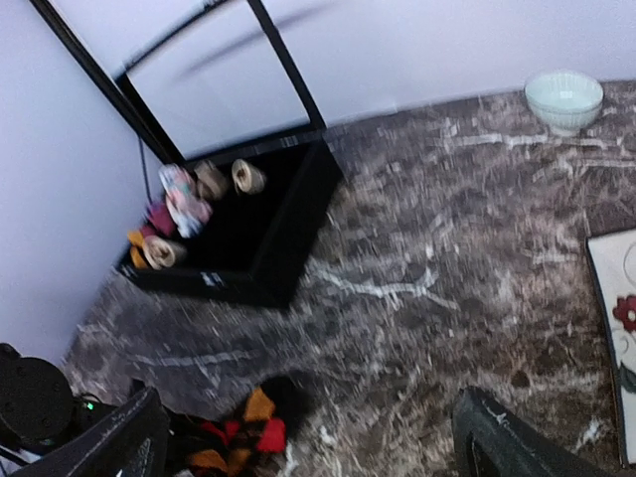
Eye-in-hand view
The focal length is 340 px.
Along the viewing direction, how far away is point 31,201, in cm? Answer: 60.8 centimeters
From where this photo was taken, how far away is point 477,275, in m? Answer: 0.309 meters
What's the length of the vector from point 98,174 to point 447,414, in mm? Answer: 907 millimeters
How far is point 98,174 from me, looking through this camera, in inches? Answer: 30.2 inches
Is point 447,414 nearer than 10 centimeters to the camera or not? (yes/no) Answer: no
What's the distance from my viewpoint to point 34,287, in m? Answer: 0.599 meters
